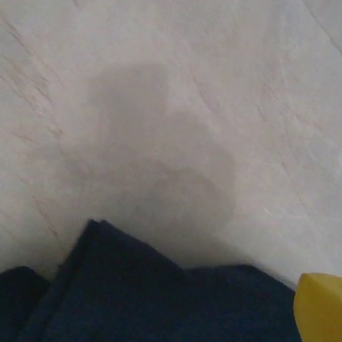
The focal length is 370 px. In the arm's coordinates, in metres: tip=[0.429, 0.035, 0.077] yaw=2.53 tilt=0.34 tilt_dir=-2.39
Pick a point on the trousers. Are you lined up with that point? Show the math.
Trousers: at (126, 304)
Going straight down, the gripper lands at: (130, 226)
Error right in the picture ≈ -0.001 m
Error up in the picture ≈ -0.033 m
Picture right, in the arm's axes = (cos(yaw), sin(yaw)) = (cos(2.53), sin(2.53)) = (-0.819, 0.574)
Picture up, in the arm's axes = (-sin(yaw), cos(yaw)) = (-0.574, -0.819)
Move = error right × picture right + error up × picture up = -0.001 × (-0.819, 0.574) + (-0.033) × (-0.574, -0.819) = (0.020, 0.026) m
New position = tip + move = (0.429, 0.035) + (0.020, 0.026) = (0.449, 0.061) m
Distance to move = √(0.020² + 0.026²) = 0.033 m
Lined up (within 0.02 m)? 0.033 ≥ 0.02, so no
